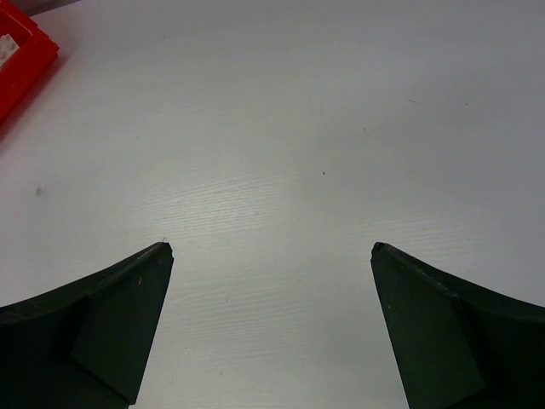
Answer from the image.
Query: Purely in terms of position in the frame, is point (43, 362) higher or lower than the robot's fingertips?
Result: Lower.
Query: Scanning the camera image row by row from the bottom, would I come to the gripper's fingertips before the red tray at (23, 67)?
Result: Yes.
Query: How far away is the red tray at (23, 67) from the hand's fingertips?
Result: 42.9 cm.
